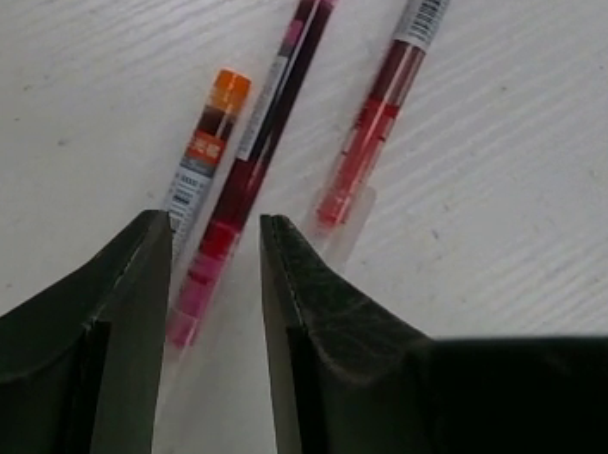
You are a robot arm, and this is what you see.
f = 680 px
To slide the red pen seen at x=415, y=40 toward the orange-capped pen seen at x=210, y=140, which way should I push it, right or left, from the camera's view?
Left
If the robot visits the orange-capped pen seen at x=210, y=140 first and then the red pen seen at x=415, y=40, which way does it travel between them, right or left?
Right
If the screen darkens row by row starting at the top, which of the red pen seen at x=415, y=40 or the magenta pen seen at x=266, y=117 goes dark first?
The red pen
